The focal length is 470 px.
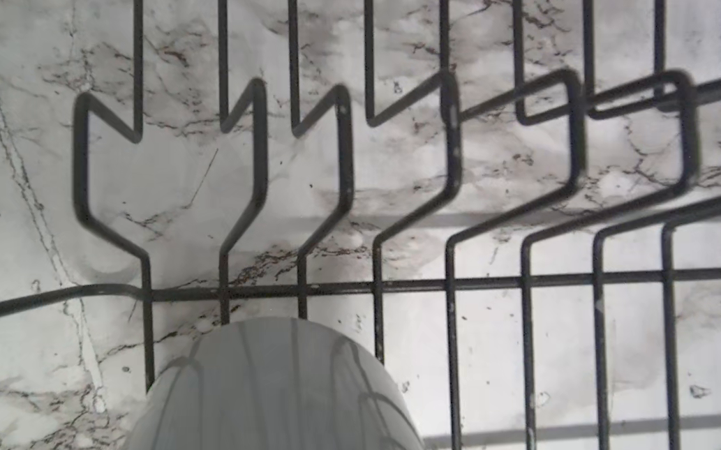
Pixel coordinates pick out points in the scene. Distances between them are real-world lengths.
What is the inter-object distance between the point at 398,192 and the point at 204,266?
7.8 cm

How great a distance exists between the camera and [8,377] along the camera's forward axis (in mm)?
147

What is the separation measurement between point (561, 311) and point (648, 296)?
3.6cm

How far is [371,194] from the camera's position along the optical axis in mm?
182

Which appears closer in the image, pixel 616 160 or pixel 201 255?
pixel 201 255

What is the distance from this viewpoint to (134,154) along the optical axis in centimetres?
16.0

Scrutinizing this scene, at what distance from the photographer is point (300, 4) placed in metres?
0.176

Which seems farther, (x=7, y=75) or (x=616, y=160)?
(x=616, y=160)

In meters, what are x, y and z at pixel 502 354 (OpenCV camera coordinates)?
(0.051, 0.046, 0.194)

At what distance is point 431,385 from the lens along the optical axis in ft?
0.608

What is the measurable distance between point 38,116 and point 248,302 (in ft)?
0.334

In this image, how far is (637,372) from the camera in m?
0.208

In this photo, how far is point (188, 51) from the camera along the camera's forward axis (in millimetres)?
166

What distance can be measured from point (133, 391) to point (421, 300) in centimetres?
11.2

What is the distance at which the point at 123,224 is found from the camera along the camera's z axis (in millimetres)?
159

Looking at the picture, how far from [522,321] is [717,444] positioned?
92 millimetres

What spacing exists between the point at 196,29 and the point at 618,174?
0.170 metres

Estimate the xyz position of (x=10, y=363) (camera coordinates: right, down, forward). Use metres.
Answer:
(-0.128, 0.048, 0.147)

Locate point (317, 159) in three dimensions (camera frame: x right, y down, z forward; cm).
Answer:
(-1.8, -2.3, 17.8)

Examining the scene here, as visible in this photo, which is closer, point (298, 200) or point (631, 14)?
point (298, 200)

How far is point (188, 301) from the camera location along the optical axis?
16.4cm
